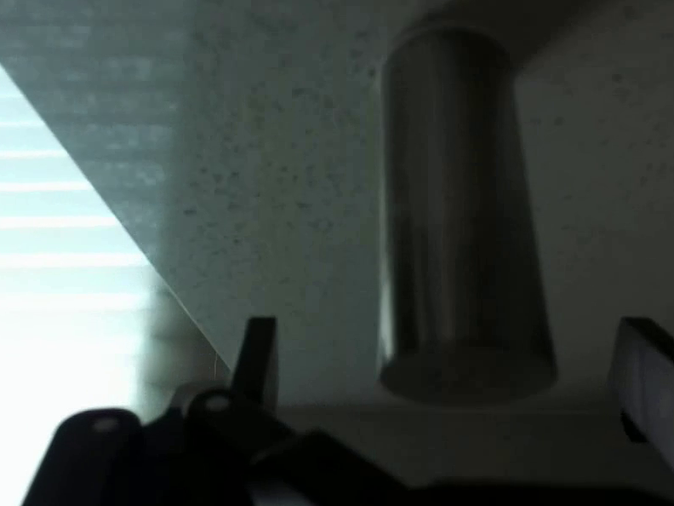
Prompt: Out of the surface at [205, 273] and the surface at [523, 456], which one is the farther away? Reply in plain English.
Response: The surface at [523, 456] is more distant.

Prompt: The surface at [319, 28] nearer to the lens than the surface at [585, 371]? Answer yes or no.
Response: yes

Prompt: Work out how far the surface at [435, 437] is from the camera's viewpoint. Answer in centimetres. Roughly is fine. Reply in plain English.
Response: Roughly 56 cm.

